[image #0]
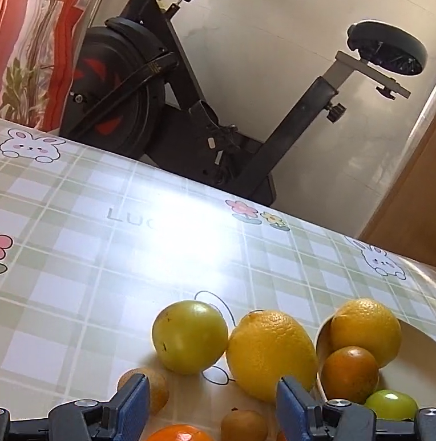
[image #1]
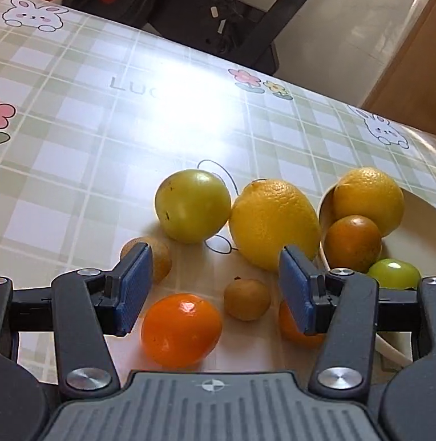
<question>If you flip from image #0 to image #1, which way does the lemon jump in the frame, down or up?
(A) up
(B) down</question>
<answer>A</answer>
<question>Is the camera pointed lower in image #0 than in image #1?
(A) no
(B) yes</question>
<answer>A</answer>
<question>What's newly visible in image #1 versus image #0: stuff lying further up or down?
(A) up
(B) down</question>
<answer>B</answer>
